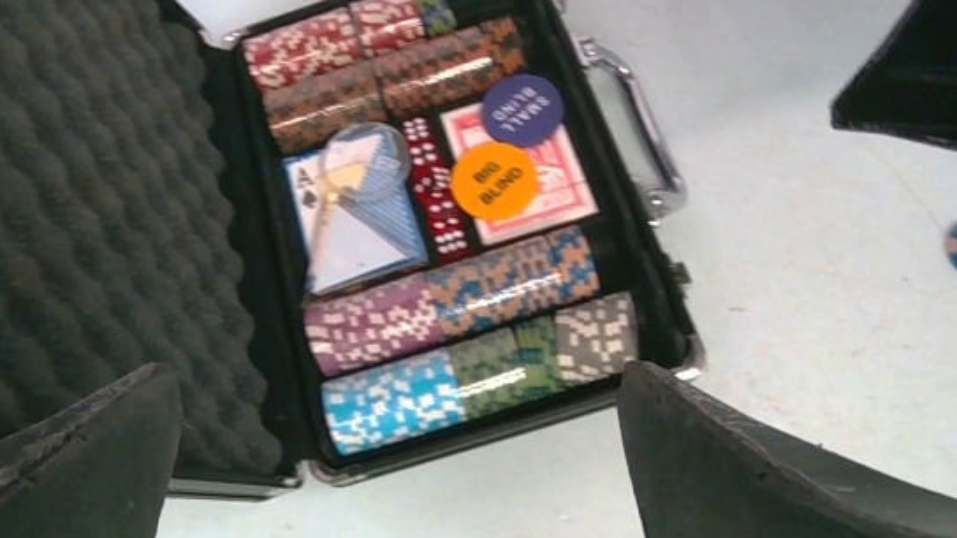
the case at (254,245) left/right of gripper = left
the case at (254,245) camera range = 42.8 centimetres
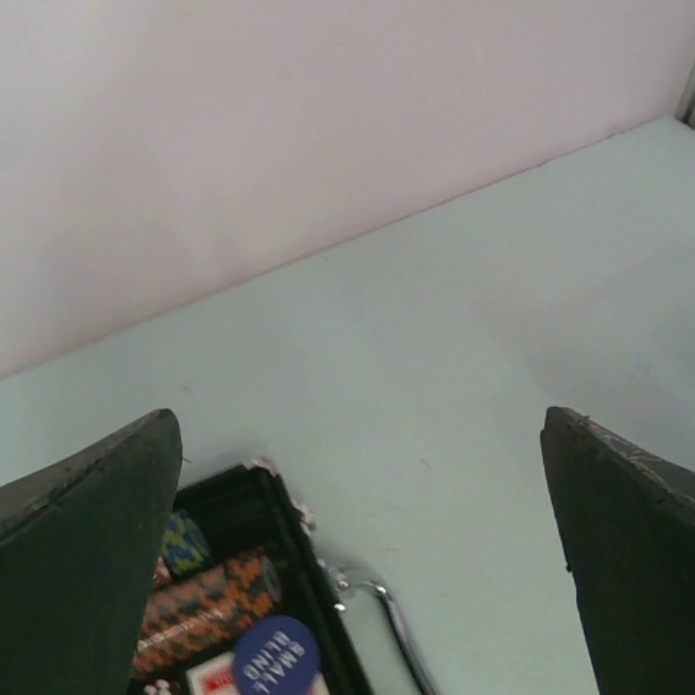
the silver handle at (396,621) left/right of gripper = right
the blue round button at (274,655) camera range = 33.5 centimetres
